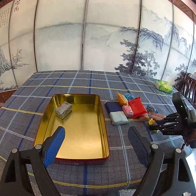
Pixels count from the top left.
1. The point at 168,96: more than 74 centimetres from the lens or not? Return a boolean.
False
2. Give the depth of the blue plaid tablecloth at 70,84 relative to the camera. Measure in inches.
~19.8 inches
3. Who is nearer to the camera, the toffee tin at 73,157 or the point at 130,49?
The toffee tin at 73,157
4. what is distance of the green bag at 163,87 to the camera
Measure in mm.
~546 millimetres
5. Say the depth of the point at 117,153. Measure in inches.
~8.4 inches
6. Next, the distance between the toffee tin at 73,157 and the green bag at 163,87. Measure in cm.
~68.4 centimetres
